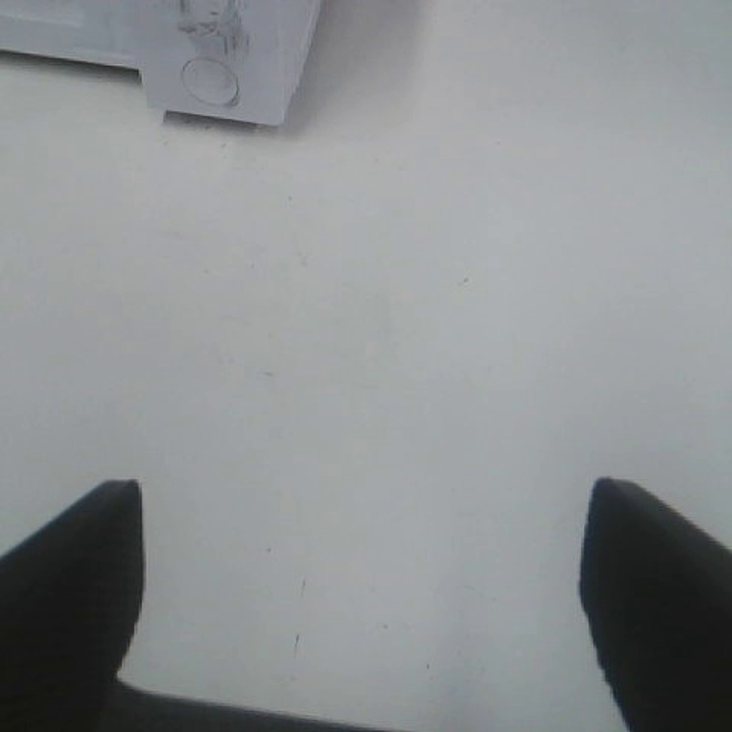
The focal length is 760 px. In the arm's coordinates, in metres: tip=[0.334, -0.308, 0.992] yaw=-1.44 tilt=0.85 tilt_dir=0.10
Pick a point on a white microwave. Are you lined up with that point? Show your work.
White microwave: pixel (208, 57)
Where the gripper would land, going straight down: (326, 669)
Offset right in the picture ≈ -0.081 m
Offset up in the picture ≈ 0.341 m
Picture right, in the arm's axes = (cos(yaw), sin(yaw)) = (cos(-1.44), sin(-1.44)) = (0.130, -0.991)
Picture up, in the arm's axes = (-sin(yaw), cos(yaw)) = (0.991, 0.130)
Move = offset right × picture right + offset up × picture up = -0.081 × (0.130, -0.991) + 0.341 × (0.991, 0.130) = (0.327, 0.125) m
New position = tip + move = (0.334, -0.308) + (0.327, 0.125) = (0.661, -0.183) m
Distance to move = √(0.327² + 0.125²) = 0.350 m
Lined up (within 0.02 m)? 0.350 ≥ 0.02, so no
